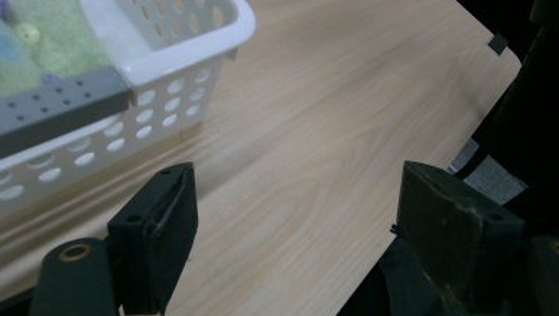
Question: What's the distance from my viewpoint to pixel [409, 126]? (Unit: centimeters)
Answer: Looks like 27 centimeters.

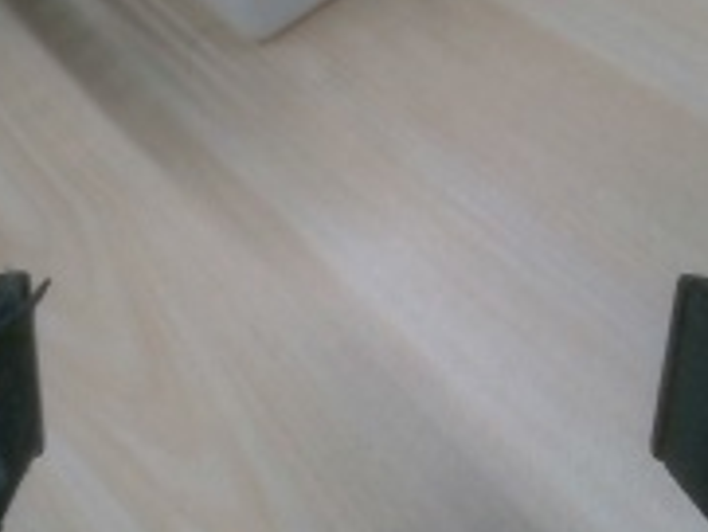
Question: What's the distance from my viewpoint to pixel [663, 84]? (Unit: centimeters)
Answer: Looks like 20 centimeters.

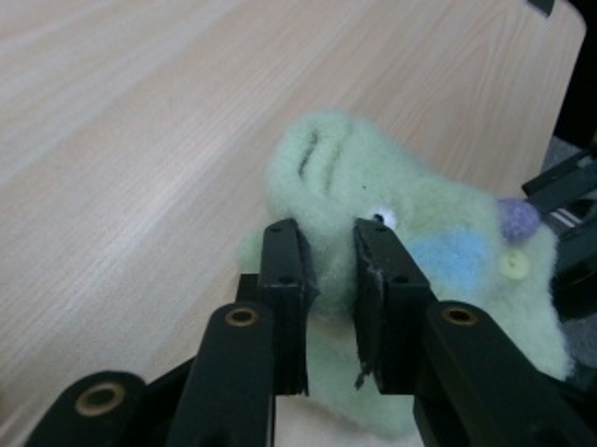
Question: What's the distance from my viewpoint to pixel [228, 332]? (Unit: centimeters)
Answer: Looks like 6 centimeters.

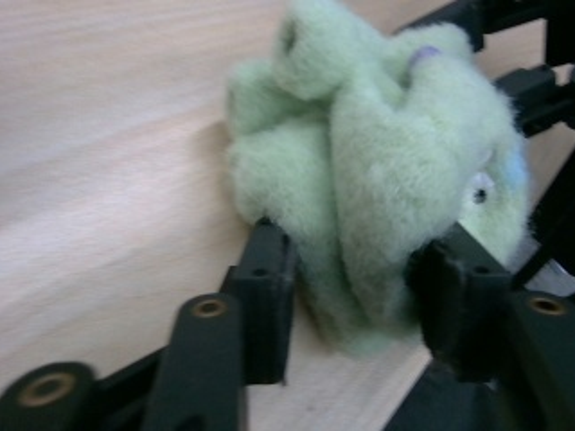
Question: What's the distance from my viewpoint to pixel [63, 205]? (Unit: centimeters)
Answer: Looks like 9 centimeters.

